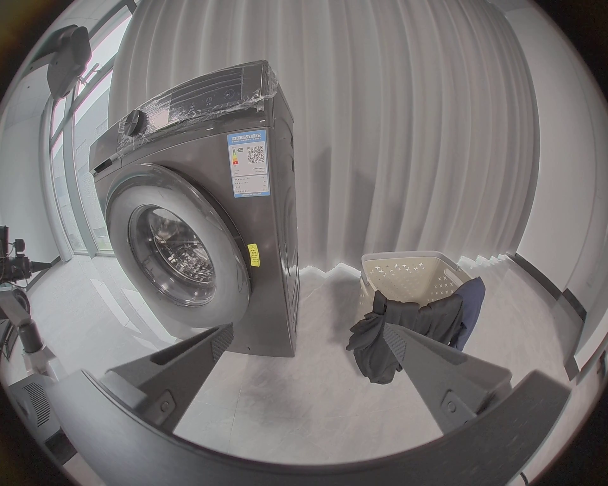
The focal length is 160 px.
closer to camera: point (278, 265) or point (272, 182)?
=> Point (272, 182).
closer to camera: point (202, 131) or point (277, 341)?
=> Point (202, 131).
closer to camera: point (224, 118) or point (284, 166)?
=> Point (224, 118).
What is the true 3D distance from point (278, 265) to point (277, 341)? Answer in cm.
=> 31.2 cm.
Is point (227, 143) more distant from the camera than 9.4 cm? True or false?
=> True.
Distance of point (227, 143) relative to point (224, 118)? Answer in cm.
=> 4.2 cm.
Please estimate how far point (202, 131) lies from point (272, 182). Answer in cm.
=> 15.3 cm.
